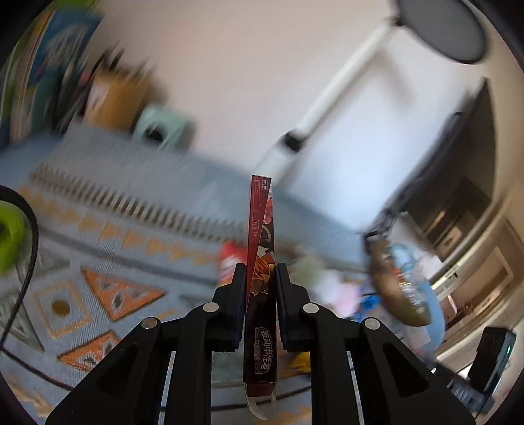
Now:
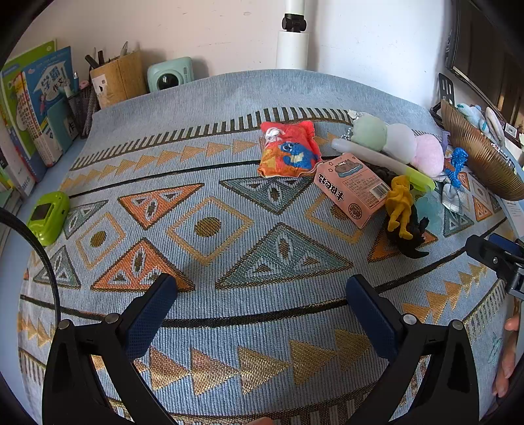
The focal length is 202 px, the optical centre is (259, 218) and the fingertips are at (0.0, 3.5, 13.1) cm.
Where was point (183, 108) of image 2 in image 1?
[157, 176]
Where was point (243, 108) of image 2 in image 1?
[212, 209]
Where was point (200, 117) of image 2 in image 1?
[170, 198]
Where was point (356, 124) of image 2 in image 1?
[300, 264]
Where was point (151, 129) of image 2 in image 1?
[121, 184]
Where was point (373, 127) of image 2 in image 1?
[313, 271]
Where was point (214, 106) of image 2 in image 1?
[187, 190]
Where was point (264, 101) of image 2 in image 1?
[232, 209]
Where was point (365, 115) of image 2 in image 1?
[309, 253]
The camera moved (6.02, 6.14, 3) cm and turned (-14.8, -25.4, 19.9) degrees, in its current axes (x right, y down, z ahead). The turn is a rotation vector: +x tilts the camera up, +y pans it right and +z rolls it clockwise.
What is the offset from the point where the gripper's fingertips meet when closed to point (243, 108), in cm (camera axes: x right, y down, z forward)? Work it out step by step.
In image 1: (212, 209)
Lens distortion: too large to triangulate
Depth ≈ 22.6 cm
Right of the camera ≈ -2.1 cm
Down from the camera ≈ -13.8 cm
From the fingertips = (right, down, depth) − fingertips = (-2.1, -13.8, 22.6) − (0.0, 3.5, 13.1) = (-2.1, -17.3, 9.5) cm
Would the fingertips close on that exact spot? no
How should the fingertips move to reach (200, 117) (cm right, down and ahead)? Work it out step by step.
In image 1: (170, 198)
Lens distortion: noticeable, but triangulation still works here
Corrected for the turn = (170, 198) rotated by (14.8, 25.4, -19.9) degrees = (252, 163)
Parallax in x = 252 − 200 = 52 px
Pixels from centre = 252 − 259 = -7 px
Depth = (focal length × move right − pixels from centre × move ahead) / parallax = (202 × 6.02 − (-7) × 3) / 52 = (1216.04 − (-21)) / 52 = 1237.04 / 52 = 23.8 cm
Right of the camera ≈ -7.9 cm
Down from the camera ≈ -13.5 cm
From the fingertips = (right, down, depth) − fingertips = (-7.9, -13.5, 23.8) − (0.0, 3.5, 13.1) = (-7.9, -17.0, 10.7) cm
Would the fingertips close on that exact spot? no
